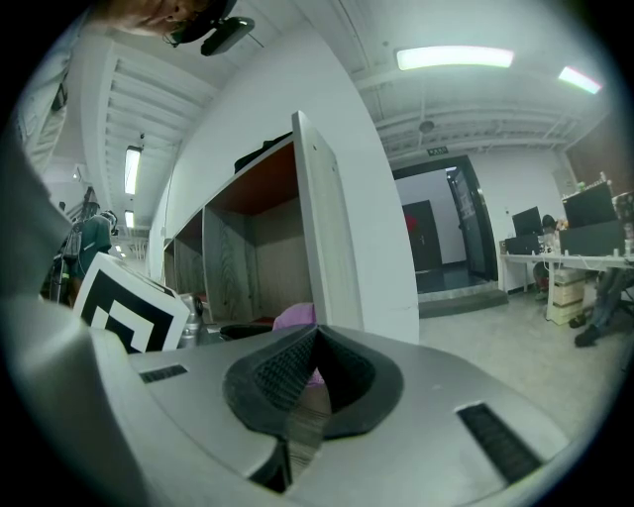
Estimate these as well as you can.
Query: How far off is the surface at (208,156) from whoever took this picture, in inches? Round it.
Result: approximately 24 inches
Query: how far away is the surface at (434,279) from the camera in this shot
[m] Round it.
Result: approximately 2.56 metres
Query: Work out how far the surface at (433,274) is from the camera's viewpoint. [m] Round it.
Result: approximately 2.69 metres
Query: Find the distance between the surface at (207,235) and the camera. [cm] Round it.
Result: approximately 27 centimetres
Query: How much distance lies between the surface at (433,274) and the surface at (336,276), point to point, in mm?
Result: approximately 3571 millimetres
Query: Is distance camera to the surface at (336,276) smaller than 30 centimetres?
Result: yes
